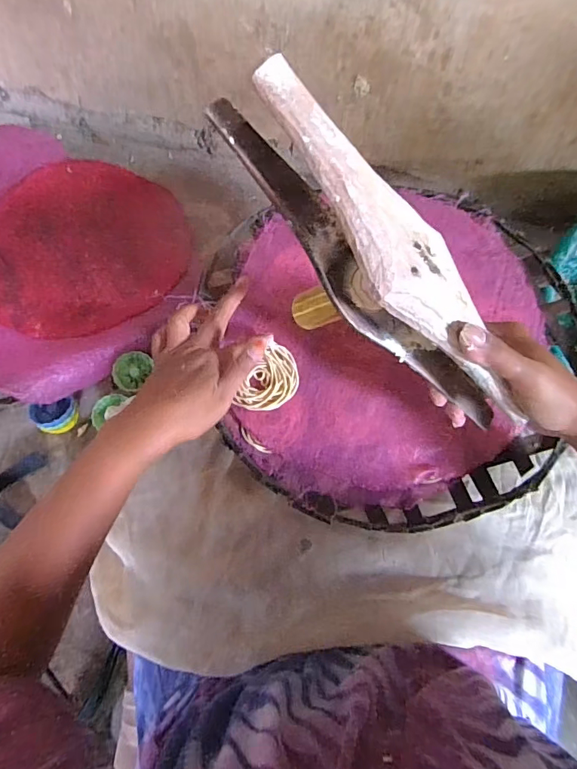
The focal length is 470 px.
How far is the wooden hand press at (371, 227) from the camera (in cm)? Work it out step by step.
Edges: (272, 56), (521, 425)
Real size ≈ 31.8 cm
Size in pixels = √((521 − 272)² + (425 − 56)²) = 445 px
Depth = focal length × real size ÷ size in pixels = 470 × 31.8 ÷ 445 = 33.6 cm
